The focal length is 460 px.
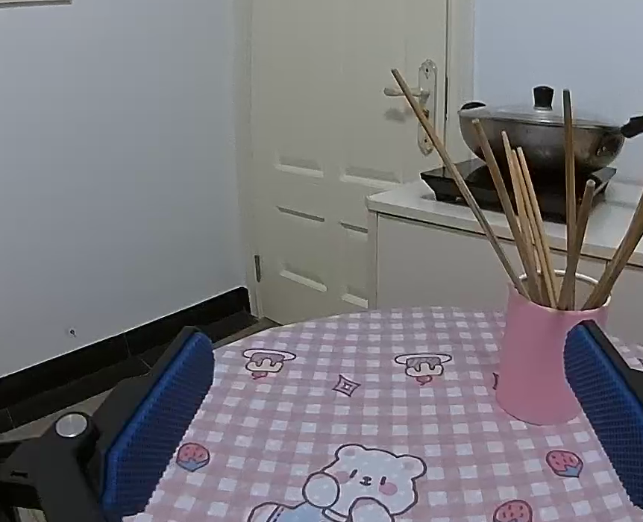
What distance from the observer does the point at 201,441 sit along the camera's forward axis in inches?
13.27

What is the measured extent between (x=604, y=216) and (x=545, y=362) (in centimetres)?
45.3

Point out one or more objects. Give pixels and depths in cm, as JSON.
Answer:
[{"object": "pink checked cloth", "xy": [386, 487], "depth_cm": 29.0}, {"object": "cream door", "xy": [360, 54], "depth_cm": 125.5}, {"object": "wooden chopsticks", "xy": [535, 211], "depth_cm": 35.8}, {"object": "lidded wok", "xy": [539, 136], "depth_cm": 63.5}, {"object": "pink cup", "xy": [539, 368], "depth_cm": 31.3}]

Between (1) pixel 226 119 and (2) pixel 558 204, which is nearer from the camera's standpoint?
(2) pixel 558 204

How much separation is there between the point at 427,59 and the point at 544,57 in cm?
32.6

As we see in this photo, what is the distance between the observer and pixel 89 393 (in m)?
1.432

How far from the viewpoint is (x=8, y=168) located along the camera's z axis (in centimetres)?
118.0

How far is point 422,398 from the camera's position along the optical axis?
0.380 m

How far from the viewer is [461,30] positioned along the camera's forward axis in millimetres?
1019

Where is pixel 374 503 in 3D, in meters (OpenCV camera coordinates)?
(0.030, 0.163, 0.278)

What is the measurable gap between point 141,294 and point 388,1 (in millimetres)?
1313

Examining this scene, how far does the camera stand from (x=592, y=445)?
293 mm

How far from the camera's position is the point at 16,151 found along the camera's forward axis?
1.181 metres

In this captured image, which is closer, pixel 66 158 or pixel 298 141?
pixel 66 158

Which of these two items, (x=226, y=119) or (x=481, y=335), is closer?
(x=481, y=335)

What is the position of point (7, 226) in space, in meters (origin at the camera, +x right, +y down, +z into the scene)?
(-1.008, -0.069, 1.219)

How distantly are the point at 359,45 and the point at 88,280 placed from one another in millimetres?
1189

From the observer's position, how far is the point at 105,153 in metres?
1.409
